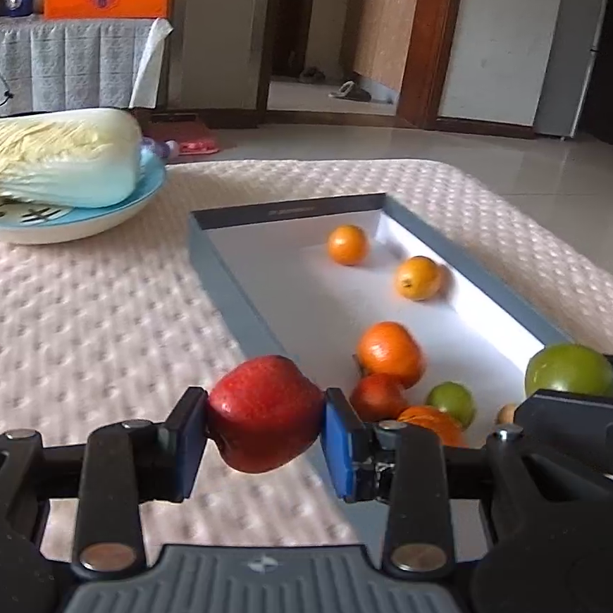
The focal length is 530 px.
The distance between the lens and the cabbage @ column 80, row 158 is 391 millimetres.
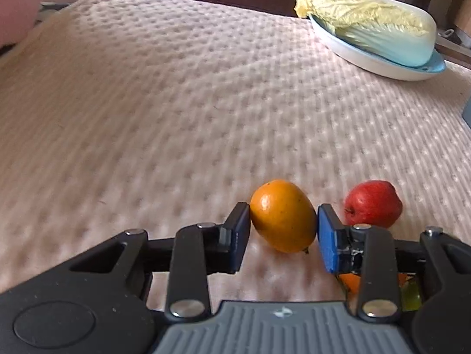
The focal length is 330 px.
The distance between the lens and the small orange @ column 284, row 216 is 144 millimetres.
